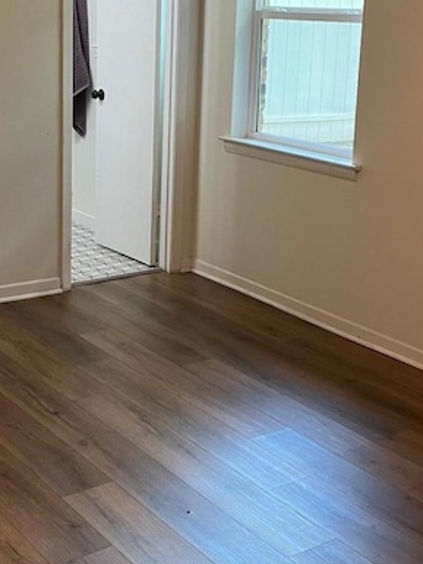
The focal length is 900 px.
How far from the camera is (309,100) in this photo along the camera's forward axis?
13.6 feet

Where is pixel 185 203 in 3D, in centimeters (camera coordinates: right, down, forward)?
(-14, -42, 475)

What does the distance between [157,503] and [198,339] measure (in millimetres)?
1310

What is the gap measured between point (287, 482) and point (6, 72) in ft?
7.46

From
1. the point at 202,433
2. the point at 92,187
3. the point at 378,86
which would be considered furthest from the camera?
the point at 92,187

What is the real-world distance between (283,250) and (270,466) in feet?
5.12

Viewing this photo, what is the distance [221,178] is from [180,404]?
1.61 metres

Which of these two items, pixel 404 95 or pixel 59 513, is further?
pixel 404 95

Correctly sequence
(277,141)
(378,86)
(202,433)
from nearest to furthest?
(202,433) < (378,86) < (277,141)

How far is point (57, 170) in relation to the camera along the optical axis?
428 cm

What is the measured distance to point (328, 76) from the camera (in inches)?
157

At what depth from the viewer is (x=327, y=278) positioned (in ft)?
13.2

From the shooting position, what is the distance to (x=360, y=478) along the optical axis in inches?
111

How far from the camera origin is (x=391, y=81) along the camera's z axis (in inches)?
140

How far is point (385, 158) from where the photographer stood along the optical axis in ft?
11.9

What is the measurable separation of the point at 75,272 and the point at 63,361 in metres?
1.24

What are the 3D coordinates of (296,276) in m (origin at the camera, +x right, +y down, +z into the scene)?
(0.39, -0.03, 4.18)

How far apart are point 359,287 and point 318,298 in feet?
0.89

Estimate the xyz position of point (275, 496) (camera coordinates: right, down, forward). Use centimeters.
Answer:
(19, 62, 270)

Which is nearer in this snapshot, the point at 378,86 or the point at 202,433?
the point at 202,433

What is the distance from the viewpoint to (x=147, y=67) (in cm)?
470

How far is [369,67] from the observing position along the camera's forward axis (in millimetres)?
3631
